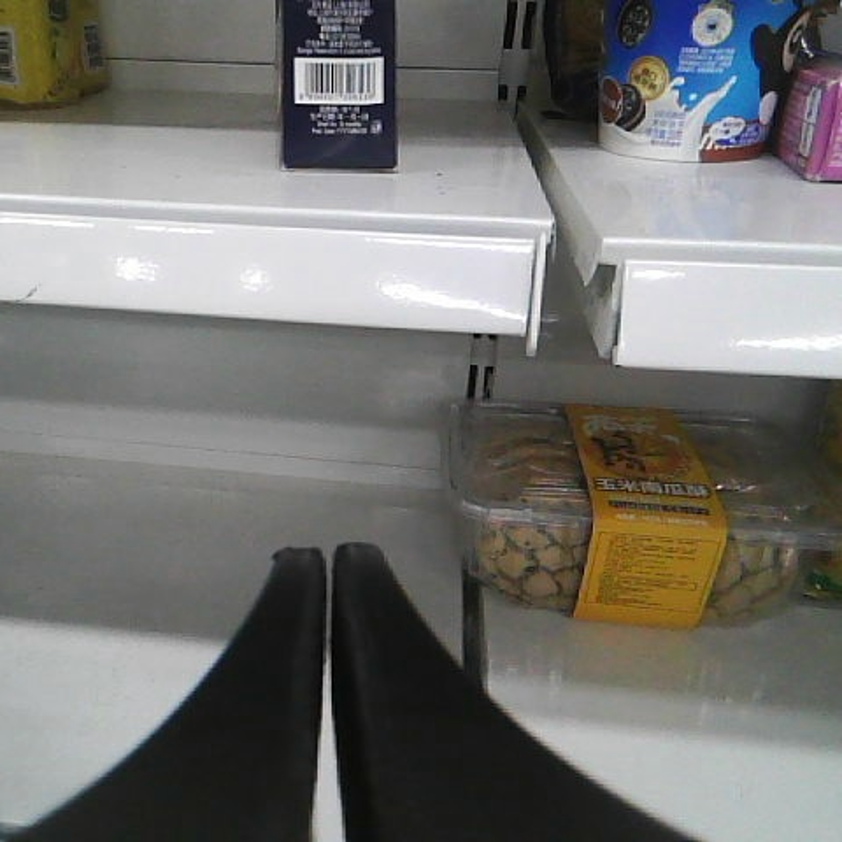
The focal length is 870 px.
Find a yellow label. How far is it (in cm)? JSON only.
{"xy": [660, 525], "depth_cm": 49.2}
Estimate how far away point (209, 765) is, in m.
0.068
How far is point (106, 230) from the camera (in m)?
0.271
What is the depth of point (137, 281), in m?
0.272
